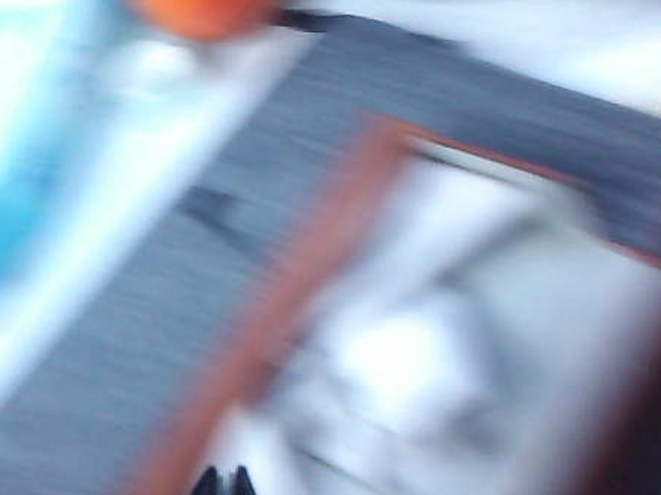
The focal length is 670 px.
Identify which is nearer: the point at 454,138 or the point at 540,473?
the point at 540,473

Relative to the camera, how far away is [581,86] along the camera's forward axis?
24.3cm

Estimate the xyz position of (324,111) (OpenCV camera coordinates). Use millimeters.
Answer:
(-2, -50, 247)

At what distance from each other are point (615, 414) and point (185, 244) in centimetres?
15.2

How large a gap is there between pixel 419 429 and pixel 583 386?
0.131ft

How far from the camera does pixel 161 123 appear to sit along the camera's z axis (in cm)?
33.0

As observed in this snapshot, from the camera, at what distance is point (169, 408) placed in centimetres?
22.1

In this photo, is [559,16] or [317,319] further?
[559,16]

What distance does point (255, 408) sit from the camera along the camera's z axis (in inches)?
6.73

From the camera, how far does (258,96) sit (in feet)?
0.871

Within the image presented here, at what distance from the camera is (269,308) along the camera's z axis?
181 mm

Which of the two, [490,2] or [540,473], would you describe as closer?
[540,473]

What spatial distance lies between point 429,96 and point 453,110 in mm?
11

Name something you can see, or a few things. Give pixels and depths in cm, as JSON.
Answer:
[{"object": "case", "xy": [429, 353], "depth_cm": 16.6}]

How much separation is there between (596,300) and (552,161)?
46 mm

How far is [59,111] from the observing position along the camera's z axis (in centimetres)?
32.9

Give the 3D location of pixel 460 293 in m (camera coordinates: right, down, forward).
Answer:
(0.035, 0.012, 0.184)

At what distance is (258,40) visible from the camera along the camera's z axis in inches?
13.05
